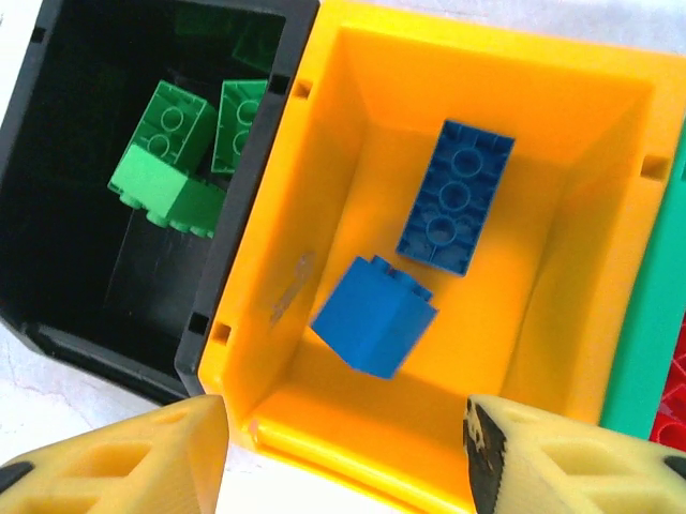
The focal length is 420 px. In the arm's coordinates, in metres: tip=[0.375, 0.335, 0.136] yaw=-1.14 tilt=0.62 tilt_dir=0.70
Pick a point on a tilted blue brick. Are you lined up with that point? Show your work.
Tilted blue brick: at (374, 316)
Spot straight below the gripper: (380, 372)
Error right in the image ≈ -0.001 m
Error up in the image ≈ 0.021 m
Image right, in the arm's axes = (cos(yaw), sin(yaw)) = (cos(-1.14), sin(-1.14)) = (0.418, -0.909)
Image up, in the arm's axes = (-sin(yaw), cos(yaw)) = (0.909, 0.418)
Move = error right · image right + error up · image up = -0.001 · (0.418, -0.909) + 0.021 · (0.909, 0.418) = (0.019, 0.010) m
Target = tip + move = (0.375, 0.335) + (0.019, 0.010) = (0.394, 0.345) m
Length of the move = √(0.019² + 0.010²) = 0.021 m
Lined up (within 0.02 m)? 0.021 ≥ 0.02, so no
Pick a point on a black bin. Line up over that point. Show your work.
Black bin: at (64, 267)
Spot straight below the gripper: (380, 372)
Error right in the image ≈ -0.160 m
Error up in the image ≈ 0.048 m
Image right, in the arm's axes = (cos(yaw), sin(yaw)) = (cos(-1.14), sin(-1.14)) = (0.418, -0.909)
Image up, in the arm's axes = (-sin(yaw), cos(yaw)) = (0.909, 0.418)
Move = error right · image right + error up · image up = -0.160 · (0.418, -0.909) + 0.048 · (0.909, 0.418) = (-0.023, 0.166) m
Target = tip + move = (0.375, 0.335) + (-0.023, 0.166) = (0.352, 0.501) m
Length of the move = √((-0.023)² + 0.166²) = 0.168 m
Already lined up (within 0.02 m)? 0.168 ≥ 0.02, so no
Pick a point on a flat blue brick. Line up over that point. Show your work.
Flat blue brick: at (456, 197)
Spot straight below the gripper: (380, 372)
Error right in the image ≈ 0.033 m
Error up in the image ≈ 0.073 m
Image right, in the arm's axes = (cos(yaw), sin(yaw)) = (cos(-1.14), sin(-1.14)) = (0.418, -0.909)
Image up, in the arm's axes = (-sin(yaw), cos(yaw)) = (0.909, 0.418)
Move = error right · image right + error up · image up = 0.033 · (0.418, -0.909) + 0.073 · (0.909, 0.418) = (0.080, 0.001) m
Target = tip + move = (0.375, 0.335) + (0.080, 0.001) = (0.455, 0.336) m
Length of the move = √(0.080² + 0.001²) = 0.080 m
Already lined up (within 0.02 m)? 0.080 ≥ 0.02, so no
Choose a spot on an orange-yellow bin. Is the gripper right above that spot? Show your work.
Orange-yellow bin: at (322, 129)
Spot straight below the gripper: (380, 372)
Error right in the image ≈ -0.016 m
Error up in the image ≈ 0.091 m
Image right, in the arm's axes = (cos(yaw), sin(yaw)) = (cos(-1.14), sin(-1.14)) = (0.418, -0.909)
Image up, in the arm's axes = (-sin(yaw), cos(yaw)) = (0.909, 0.418)
Move = error right · image right + error up · image up = -0.016 · (0.418, -0.909) + 0.091 · (0.909, 0.418) = (0.076, 0.053) m
Target = tip + move = (0.375, 0.335) + (0.076, 0.053) = (0.451, 0.388) m
Length of the move = √(0.076² + 0.053²) = 0.093 m
Lined up (within 0.02 m)? 0.093 ≥ 0.02, so no
